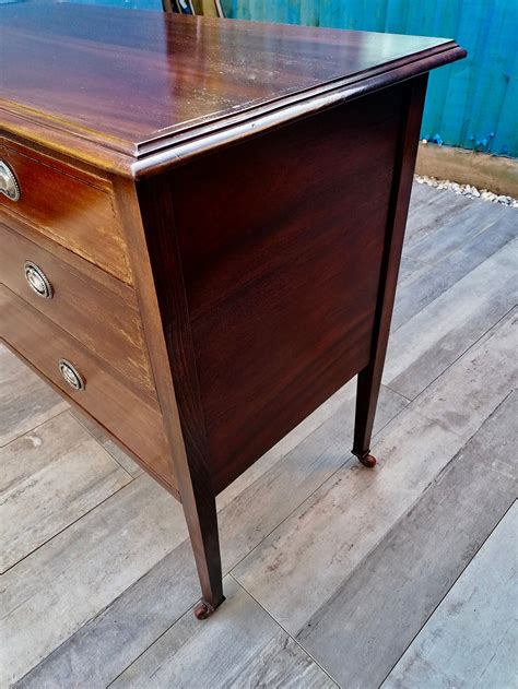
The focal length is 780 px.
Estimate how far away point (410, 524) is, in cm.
149.8
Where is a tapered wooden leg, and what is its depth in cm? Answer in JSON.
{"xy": [388, 268], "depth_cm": 129.9}
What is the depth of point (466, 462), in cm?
161.7
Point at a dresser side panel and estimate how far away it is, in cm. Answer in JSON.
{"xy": [282, 270], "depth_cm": 109.0}
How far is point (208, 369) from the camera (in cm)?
106.2
